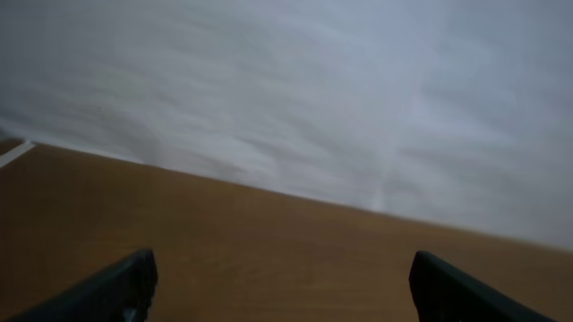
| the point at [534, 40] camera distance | 54.9 centimetres |
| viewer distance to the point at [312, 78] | 58.6 centimetres |
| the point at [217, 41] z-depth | 55.7 centimetres |
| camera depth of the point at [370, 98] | 60.2 centimetres |
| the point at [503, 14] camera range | 53.2 centimetres |
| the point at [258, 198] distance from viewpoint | 64.5 centimetres |
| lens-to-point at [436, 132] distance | 62.9 centimetres |
